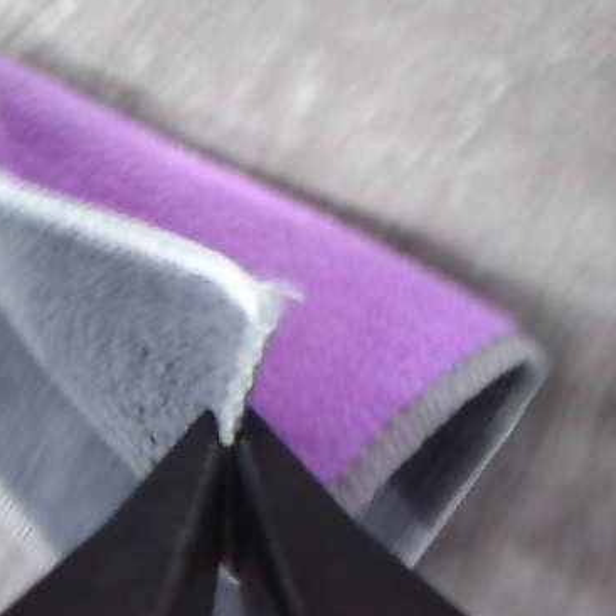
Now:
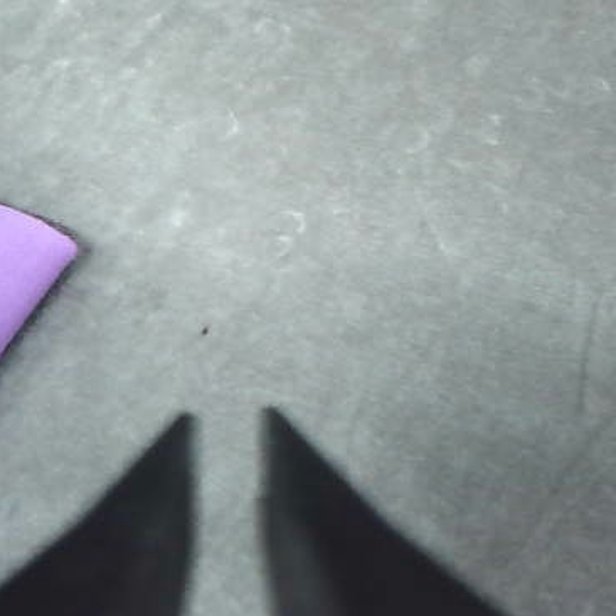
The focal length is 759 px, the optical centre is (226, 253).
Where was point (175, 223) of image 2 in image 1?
[304, 106]
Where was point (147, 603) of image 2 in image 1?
on the gripper
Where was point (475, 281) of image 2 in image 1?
out of view
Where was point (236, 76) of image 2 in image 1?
out of view
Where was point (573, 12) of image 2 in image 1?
out of view
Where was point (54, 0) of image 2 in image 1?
out of view
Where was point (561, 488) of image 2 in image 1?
out of view
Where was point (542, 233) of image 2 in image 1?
out of view
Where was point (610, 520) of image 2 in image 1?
out of view
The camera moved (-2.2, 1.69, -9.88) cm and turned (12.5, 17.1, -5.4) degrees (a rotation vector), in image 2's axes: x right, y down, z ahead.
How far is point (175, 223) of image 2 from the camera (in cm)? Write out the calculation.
In image 1: (304, 106)
Lens distortion: small
Corrected for the turn = (304, 106) rotated by (-12.5, -17.1, 5.4) degrees = (81, 271)
Parallax in x = 81 - 175 = -94 px
Pixels from centre = 81 - 226 = -145 px
Depth = (focal length * move right - pixels from centre * move ahead) / parallax = (759 * (-2.2) - (-145) * (-9.88)) / (-94) = (-1669.8 - 1432.6) / (-94) = -3102.4 / (-94) = 33.0 cm
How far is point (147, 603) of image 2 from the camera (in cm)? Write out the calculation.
In image 1: it moves with the camera, so can't triangulate
Estimated depth: about 7.9 cm
